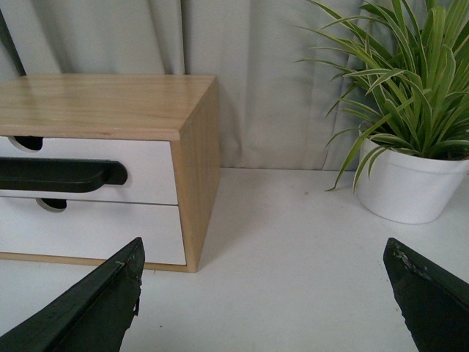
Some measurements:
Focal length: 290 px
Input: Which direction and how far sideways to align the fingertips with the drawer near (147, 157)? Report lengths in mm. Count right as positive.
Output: -99
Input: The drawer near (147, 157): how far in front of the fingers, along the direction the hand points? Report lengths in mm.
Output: 197
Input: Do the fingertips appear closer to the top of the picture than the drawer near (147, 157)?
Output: no
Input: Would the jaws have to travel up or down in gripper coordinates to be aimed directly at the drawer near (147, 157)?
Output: down
